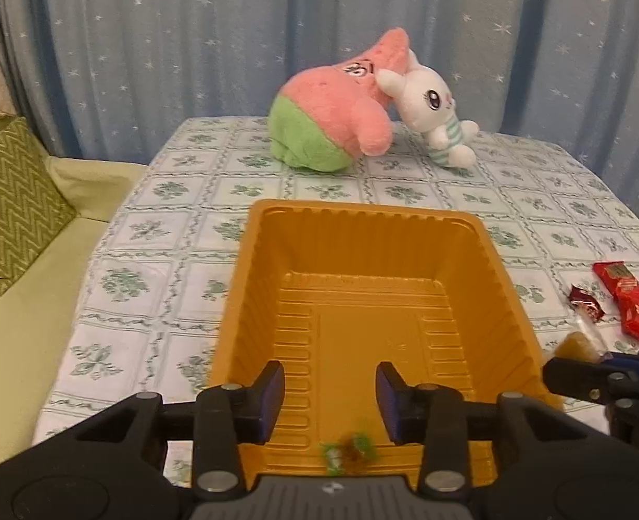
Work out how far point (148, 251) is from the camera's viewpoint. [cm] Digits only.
37.0

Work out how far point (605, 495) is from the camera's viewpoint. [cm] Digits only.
4.3

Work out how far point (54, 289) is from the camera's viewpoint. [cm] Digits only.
76.8

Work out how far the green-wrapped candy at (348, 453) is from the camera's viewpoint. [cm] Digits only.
23.2

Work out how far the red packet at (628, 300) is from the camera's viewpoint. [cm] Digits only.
31.8

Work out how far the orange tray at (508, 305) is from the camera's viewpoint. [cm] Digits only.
25.8

